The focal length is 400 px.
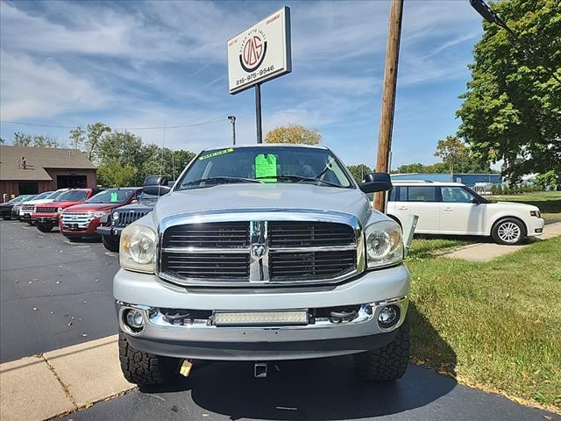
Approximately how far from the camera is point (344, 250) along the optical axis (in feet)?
8.04

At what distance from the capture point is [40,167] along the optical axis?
42.7 m

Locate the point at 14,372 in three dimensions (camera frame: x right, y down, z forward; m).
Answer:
(-2.10, 1.28, 3.19)

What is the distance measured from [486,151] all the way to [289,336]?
2269cm

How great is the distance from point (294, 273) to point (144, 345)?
1.01 metres

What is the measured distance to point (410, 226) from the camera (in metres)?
6.51

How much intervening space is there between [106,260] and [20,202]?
17850 mm

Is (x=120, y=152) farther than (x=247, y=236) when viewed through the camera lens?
Yes

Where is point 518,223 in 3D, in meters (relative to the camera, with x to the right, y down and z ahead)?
(5.94, 0.32, 10.10)

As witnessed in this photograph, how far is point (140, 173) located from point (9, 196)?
3622 centimetres

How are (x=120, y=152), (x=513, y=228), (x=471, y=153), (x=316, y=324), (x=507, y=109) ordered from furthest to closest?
1. (x=120, y=152)
2. (x=471, y=153)
3. (x=507, y=109)
4. (x=513, y=228)
5. (x=316, y=324)

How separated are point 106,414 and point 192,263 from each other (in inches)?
48.3

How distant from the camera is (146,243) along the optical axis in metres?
2.58

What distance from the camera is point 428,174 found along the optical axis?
111ft

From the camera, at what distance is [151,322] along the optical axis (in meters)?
2.39

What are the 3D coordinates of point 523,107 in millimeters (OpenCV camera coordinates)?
(11704, -4956, 19469)

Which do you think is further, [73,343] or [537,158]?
[537,158]

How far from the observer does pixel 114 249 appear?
362 inches

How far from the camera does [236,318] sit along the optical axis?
2301mm

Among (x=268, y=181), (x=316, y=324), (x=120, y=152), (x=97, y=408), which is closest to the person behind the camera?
(x=316, y=324)

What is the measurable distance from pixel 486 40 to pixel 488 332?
72.1 ft

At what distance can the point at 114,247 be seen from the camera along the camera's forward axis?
9.05 meters

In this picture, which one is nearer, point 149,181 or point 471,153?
point 149,181
